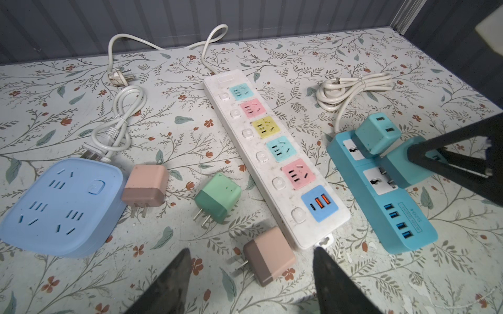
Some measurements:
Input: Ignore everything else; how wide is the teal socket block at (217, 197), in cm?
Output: Around 4.2 centimeters, I'd say.
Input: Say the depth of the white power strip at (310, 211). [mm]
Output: That's 207 millimeters.
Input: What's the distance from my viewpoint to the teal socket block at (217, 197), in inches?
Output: 8.3 inches.
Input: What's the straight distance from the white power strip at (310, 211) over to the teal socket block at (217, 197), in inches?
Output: Just about 4.3 inches.
